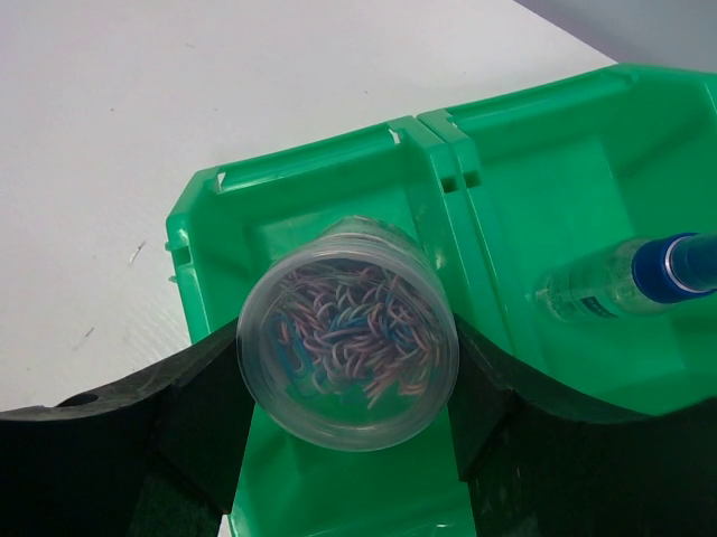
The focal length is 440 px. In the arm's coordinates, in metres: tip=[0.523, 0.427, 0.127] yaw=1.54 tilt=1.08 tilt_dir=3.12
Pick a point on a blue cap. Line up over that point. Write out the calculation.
Blue cap: at (658, 280)
Where the gripper would land: (351, 321)
Error right in the image ≈ 0.105 m
Error up in the image ≈ 0.015 m
Image right, in the arm's axes = (cos(yaw), sin(yaw)) = (cos(1.54), sin(1.54)) = (0.031, 1.000)
Image up, in the arm's axes = (-sin(yaw), cos(yaw)) = (-1.000, 0.031)
Move = error right × image right + error up × image up = 0.105 × (0.031, 1.000) + 0.015 × (-1.000, 0.031) = (-0.012, 0.105) m
Goal = tip + move = (0.523, 0.427) + (-0.012, 0.105) = (0.511, 0.532) m
Length of the move = √((-0.012)² + 0.105²) = 0.106 m
Lined up already (within 0.02 m)? 0.106 ≥ 0.02, so no
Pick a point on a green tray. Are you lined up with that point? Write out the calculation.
Green tray: at (574, 165)
Where the gripper would land: (351, 321)
Error right in the image ≈ 0.124 m
Error up in the image ≈ 0.100 m
Image right, in the arm's axes = (cos(yaw), sin(yaw)) = (cos(1.54), sin(1.54)) = (0.031, 1.000)
Image up, in the arm's axes = (-sin(yaw), cos(yaw)) = (-1.000, 0.031)
Move = error right × image right + error up × image up = 0.124 × (0.031, 1.000) + 0.100 × (-1.000, 0.031) = (-0.096, 0.127) m
Goal = tip + move = (0.523, 0.427) + (-0.096, 0.127) = (0.427, 0.554) m
Length of the move = √((-0.096)² + 0.127²) = 0.159 m
Lined up (within 0.02 m)? 0.159 ≥ 0.02, so no
